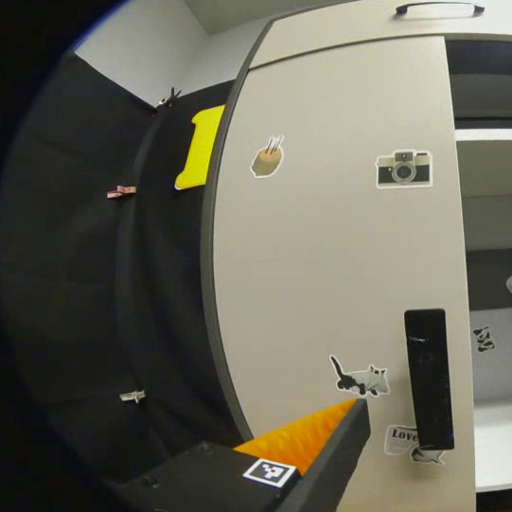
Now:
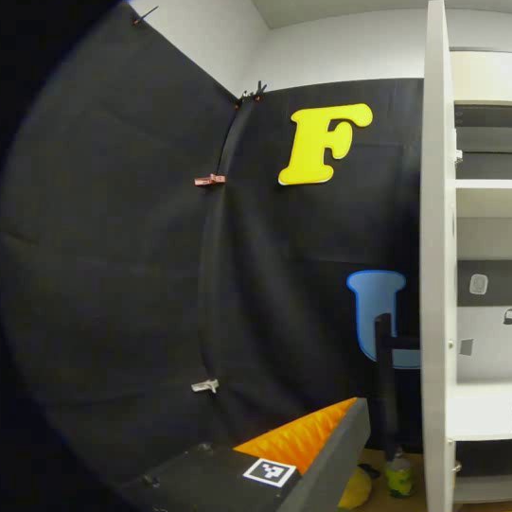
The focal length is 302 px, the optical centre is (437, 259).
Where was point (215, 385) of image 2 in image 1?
[141, 396]
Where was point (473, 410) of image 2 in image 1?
hidden
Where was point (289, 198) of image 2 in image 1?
[183, 203]
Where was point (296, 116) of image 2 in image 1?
[196, 118]
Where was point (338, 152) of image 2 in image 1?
hidden
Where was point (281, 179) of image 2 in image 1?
[177, 184]
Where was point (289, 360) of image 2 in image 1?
[197, 372]
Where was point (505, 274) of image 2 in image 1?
hidden
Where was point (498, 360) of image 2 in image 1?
hidden
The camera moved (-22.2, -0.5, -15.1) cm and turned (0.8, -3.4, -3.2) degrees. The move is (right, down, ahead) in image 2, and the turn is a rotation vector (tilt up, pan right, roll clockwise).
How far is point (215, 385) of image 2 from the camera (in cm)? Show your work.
Same point in image 1: (141, 396)
Lens distortion: too large to triangulate
Depth by eye ≈ 67.0 cm
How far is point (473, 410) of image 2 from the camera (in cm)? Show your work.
Same point in image 1: hidden, so can't triangulate
Depth by eye ≈ 53.3 cm
